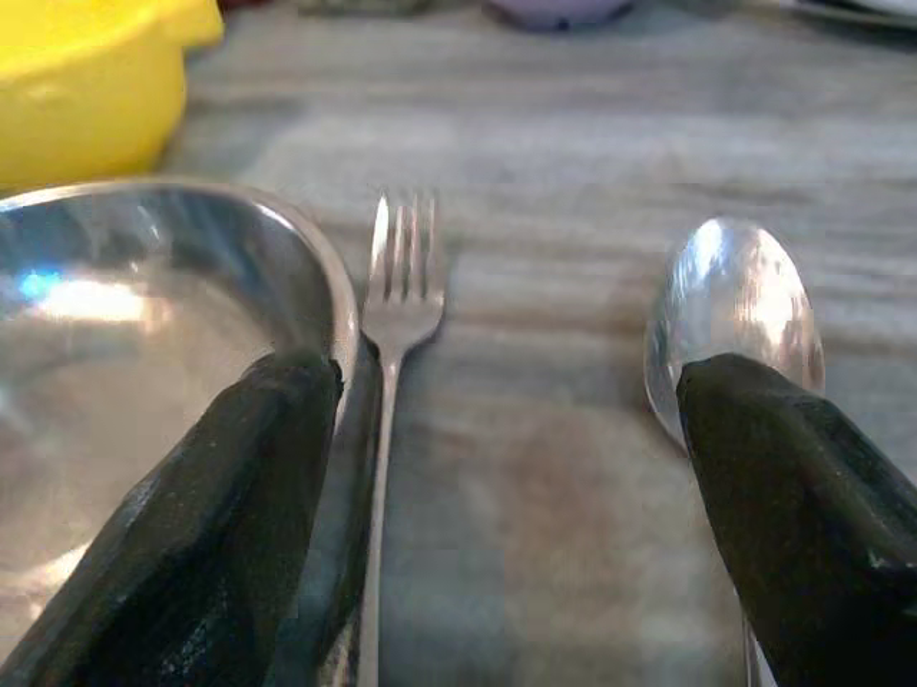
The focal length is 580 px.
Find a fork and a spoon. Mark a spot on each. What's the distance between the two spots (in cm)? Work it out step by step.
Fork: pixel (391, 374), depth: about 14.8 cm
Spoon: pixel (731, 322), depth: about 13.3 cm
Gap in the image plane: about 8.0 cm
Depth gap = 14.8 - 13.3 = 1.5 cm
Total distance = sqrt(gap in the image plane^2 + depth gap^2) = sqrt(8.0^2 + 1.5^2) = 8.1 cm
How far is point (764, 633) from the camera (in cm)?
7.5
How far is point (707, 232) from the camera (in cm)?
14.5
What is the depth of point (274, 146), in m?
0.242
